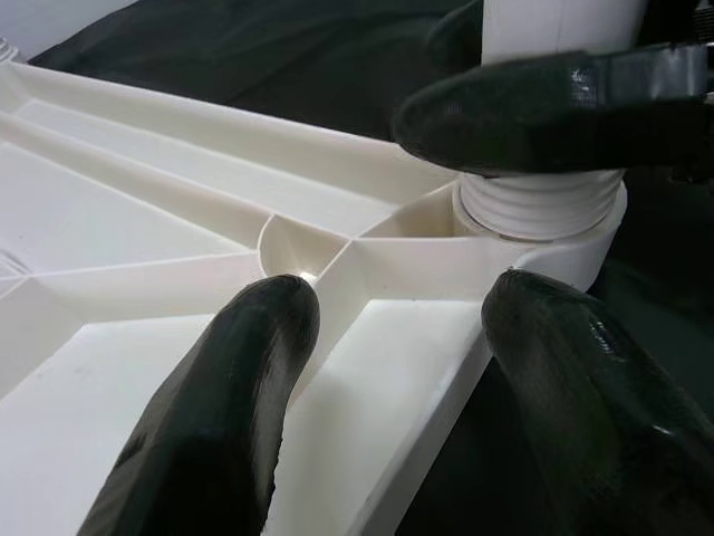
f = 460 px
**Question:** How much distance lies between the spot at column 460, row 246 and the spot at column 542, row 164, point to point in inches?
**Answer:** About 1.9 inches.

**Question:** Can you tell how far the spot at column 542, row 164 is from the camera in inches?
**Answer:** About 3.6 inches.

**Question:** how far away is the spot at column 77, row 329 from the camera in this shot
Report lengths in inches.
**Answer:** About 7.1 inches.

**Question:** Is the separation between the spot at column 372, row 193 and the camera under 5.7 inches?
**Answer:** No.

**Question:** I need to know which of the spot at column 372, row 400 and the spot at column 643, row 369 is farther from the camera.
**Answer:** The spot at column 372, row 400.

